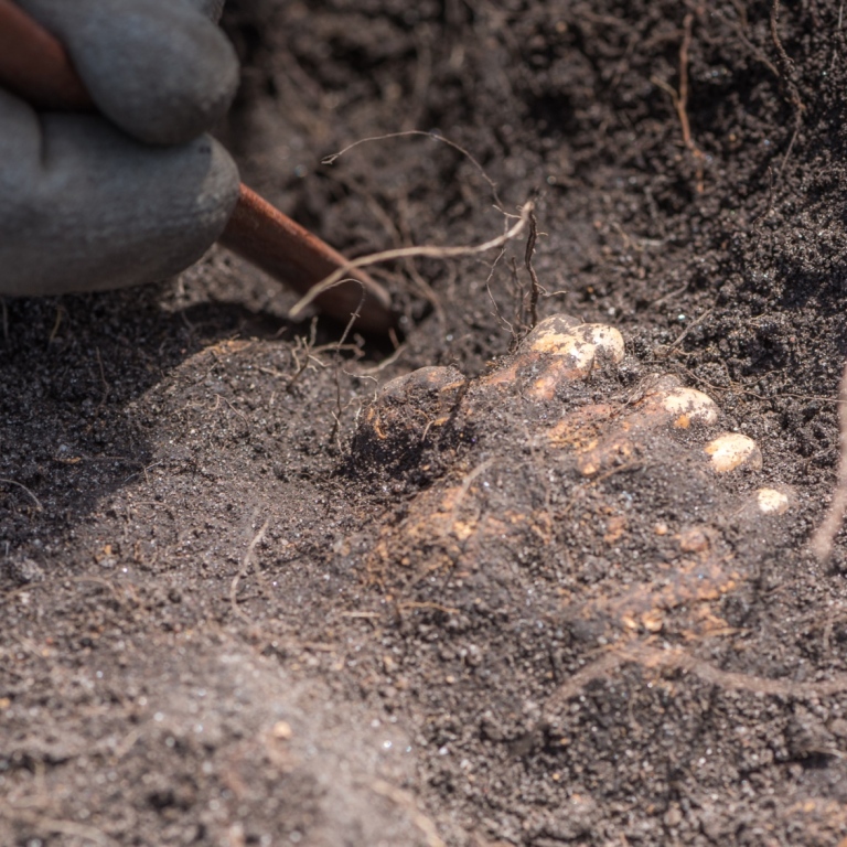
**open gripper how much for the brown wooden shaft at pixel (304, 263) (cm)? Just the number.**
1.0

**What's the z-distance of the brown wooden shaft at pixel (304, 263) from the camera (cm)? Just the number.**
21.6

